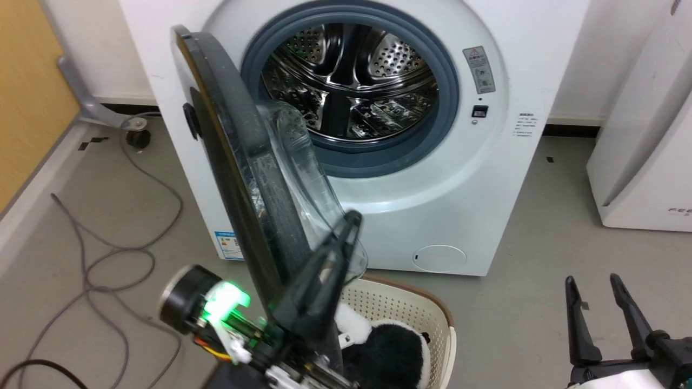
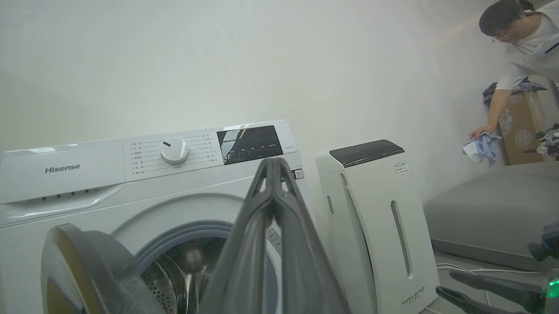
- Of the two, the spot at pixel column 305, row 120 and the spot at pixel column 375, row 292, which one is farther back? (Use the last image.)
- the spot at pixel column 305, row 120
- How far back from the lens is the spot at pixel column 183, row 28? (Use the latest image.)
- 1.07 m
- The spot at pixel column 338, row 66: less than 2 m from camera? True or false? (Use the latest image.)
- true
